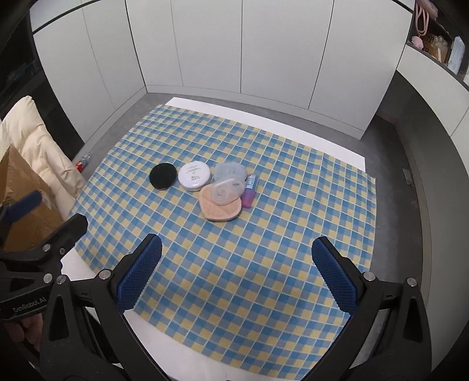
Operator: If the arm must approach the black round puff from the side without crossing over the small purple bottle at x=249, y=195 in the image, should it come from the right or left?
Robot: left
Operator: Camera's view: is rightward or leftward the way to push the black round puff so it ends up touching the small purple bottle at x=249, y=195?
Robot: rightward
